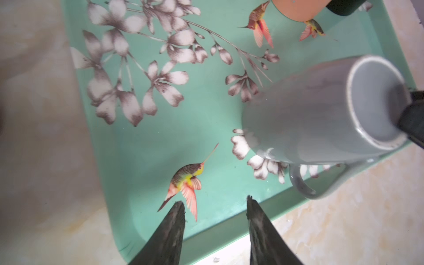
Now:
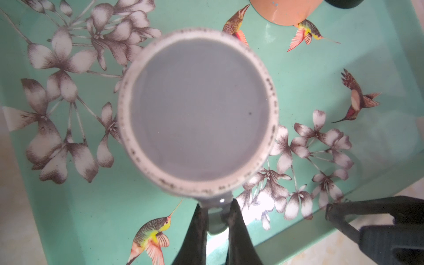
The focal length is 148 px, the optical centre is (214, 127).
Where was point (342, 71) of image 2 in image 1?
hidden
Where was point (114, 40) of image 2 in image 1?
[162, 11]
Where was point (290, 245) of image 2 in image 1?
[302, 195]
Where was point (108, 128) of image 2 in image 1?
[153, 82]
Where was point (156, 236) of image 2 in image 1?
[191, 179]
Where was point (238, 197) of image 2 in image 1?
[259, 154]
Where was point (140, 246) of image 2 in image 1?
[176, 186]
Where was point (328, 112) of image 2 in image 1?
hidden
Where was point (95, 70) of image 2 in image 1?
[144, 32]
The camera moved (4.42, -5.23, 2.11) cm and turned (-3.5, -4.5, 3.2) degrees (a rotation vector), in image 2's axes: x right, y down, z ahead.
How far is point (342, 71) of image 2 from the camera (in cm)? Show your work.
In image 1: hidden, so can't triangulate
Estimated depth ≈ 18.6 cm
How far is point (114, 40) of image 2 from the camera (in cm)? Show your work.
In image 1: (162, 11)
Lens distortion: small, but non-square pixels can throw off triangulation
Estimated depth ≈ 14.5 cm
